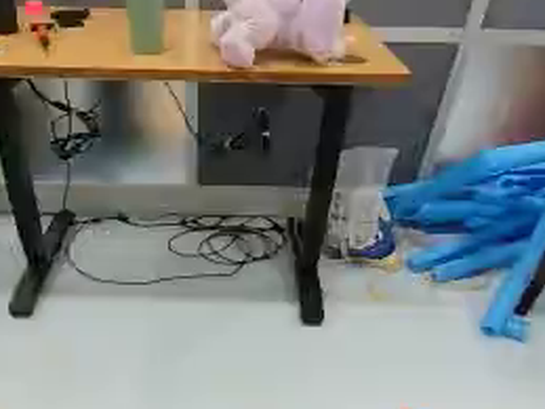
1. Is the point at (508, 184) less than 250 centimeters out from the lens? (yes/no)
Yes
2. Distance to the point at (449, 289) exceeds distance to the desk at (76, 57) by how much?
67 centimeters
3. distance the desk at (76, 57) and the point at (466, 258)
131 centimeters
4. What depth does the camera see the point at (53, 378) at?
118 centimeters
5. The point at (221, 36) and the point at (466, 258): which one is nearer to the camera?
The point at (221, 36)
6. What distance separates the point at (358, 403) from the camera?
123 centimeters
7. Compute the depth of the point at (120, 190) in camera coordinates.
187 centimeters
